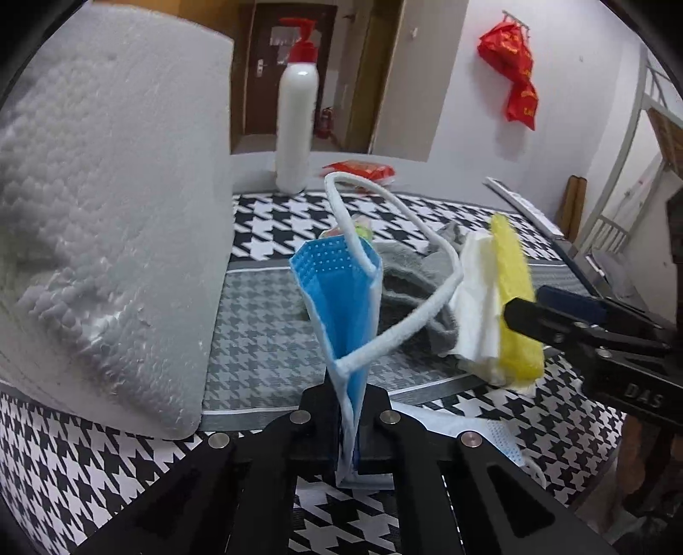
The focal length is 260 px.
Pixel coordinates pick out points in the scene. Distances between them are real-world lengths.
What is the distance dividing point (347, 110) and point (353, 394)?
3.062 metres

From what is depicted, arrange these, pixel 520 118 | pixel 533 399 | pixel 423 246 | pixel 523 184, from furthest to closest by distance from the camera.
pixel 523 184 → pixel 520 118 → pixel 423 246 → pixel 533 399

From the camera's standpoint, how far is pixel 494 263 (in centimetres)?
15.7

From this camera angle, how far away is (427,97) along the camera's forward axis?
104.6 cm

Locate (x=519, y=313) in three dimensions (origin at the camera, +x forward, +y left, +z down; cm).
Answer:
(11.9, -9.5, 0.9)

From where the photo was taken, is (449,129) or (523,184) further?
(523,184)

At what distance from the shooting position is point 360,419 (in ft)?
0.261

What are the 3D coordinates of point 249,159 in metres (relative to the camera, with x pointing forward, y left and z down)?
(0.341, 0.142, -0.209)

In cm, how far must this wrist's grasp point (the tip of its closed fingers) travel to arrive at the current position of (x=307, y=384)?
2.3

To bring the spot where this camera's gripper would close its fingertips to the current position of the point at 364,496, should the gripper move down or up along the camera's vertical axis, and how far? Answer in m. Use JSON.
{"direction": "down", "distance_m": 0.058}

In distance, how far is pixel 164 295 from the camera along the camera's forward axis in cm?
7.9

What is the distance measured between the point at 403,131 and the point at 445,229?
5.002 ft

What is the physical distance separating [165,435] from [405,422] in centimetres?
10.4

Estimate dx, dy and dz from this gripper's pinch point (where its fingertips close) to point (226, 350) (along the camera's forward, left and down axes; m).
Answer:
(0.008, 0.068, -0.004)

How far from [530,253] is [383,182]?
0.215m

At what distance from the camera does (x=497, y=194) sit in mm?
412

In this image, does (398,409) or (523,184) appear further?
(523,184)

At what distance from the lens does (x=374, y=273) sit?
0.224 feet

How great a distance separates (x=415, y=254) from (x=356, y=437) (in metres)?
0.123

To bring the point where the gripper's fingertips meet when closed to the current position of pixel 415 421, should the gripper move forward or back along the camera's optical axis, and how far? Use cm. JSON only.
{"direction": "back", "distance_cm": 5.4}

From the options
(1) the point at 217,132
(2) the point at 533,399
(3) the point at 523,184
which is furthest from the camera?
(3) the point at 523,184

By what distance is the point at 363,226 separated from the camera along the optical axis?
0.617 feet

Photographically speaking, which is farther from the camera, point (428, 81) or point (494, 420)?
point (428, 81)

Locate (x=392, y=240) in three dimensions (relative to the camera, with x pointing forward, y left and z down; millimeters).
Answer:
(236, -45, -53)

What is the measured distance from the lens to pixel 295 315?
0.164 meters

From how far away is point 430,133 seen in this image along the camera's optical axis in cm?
110.0

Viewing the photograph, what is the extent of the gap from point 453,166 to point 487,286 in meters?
1.358
